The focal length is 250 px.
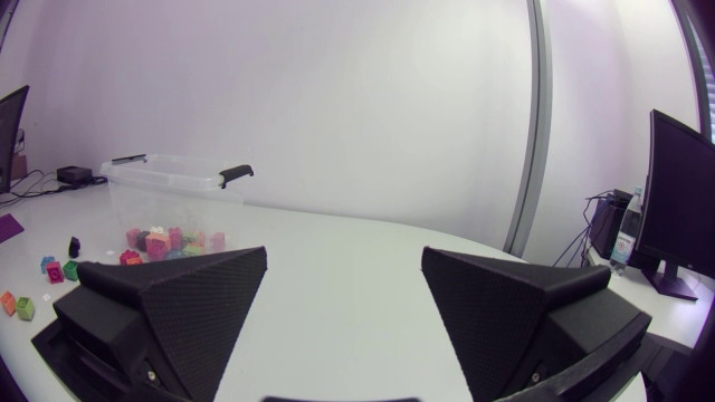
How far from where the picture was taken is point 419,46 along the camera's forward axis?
72.0 cm

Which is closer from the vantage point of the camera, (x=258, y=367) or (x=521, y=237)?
(x=258, y=367)

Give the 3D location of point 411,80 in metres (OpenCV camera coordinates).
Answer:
(0.206, -0.344, 0.745)

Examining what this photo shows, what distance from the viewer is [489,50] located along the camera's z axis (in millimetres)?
722

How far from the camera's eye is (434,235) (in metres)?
0.725

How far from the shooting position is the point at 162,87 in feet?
2.314

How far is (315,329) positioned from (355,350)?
6.2cm

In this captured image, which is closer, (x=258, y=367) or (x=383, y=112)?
(x=258, y=367)

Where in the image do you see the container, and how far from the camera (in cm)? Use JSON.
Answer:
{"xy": [173, 184], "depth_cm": 29.5}

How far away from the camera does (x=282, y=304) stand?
13.60 inches

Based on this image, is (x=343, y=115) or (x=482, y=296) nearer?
(x=482, y=296)

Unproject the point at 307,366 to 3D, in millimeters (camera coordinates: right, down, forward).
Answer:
(-45, 203, 235)

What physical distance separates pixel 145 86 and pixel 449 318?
1.119 m

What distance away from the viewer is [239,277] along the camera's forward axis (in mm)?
77

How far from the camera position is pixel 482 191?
828 millimetres

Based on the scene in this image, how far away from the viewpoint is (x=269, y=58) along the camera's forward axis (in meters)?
0.713

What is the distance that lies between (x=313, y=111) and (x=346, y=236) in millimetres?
391

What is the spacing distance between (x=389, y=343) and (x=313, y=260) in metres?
0.249
